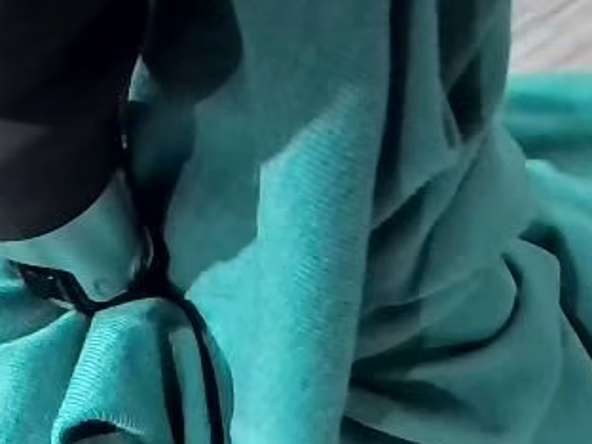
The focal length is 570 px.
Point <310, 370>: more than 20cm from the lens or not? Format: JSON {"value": false}
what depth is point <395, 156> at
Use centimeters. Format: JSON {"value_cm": 7.0}
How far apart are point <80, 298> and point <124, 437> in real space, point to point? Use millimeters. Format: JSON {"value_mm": 23}
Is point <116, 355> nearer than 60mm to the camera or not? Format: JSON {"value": false}
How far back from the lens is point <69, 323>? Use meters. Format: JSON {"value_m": 0.087}
